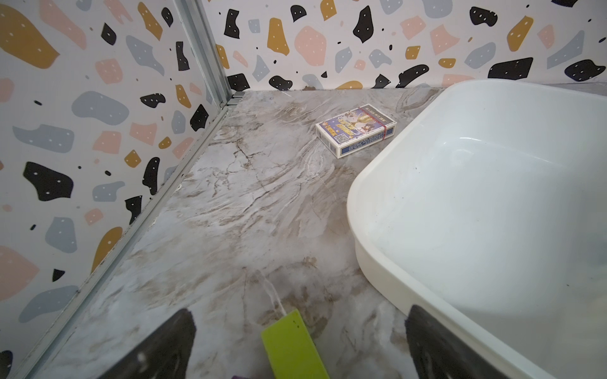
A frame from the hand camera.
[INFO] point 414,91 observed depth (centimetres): 34
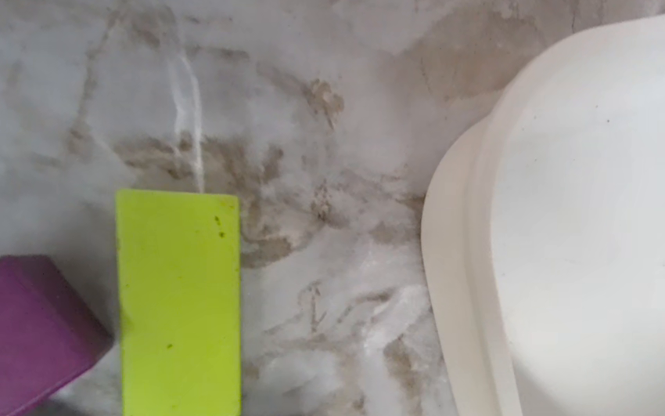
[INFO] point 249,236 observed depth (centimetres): 17
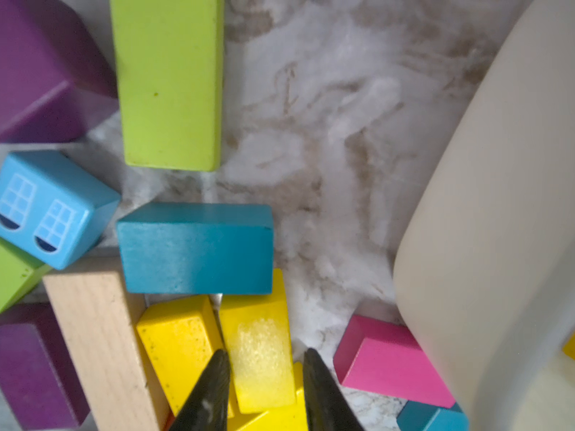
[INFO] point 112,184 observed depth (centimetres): 9
